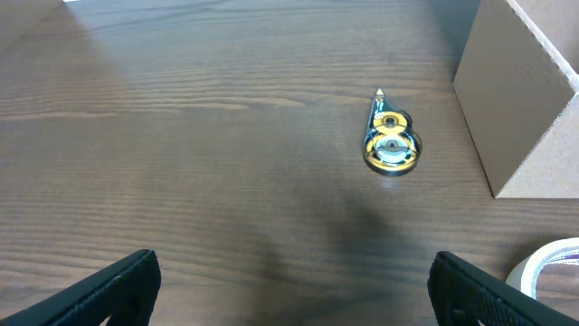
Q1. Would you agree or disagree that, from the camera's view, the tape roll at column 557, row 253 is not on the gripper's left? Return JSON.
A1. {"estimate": "agree"}

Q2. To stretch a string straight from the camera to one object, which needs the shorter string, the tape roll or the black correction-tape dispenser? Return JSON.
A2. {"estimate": "the tape roll"}

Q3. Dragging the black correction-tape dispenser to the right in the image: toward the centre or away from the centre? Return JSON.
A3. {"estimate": "away from the centre"}

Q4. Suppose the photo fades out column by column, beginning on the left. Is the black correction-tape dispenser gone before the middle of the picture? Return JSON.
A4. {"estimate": "no"}

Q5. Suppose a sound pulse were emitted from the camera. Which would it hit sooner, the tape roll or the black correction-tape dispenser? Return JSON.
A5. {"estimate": "the tape roll"}

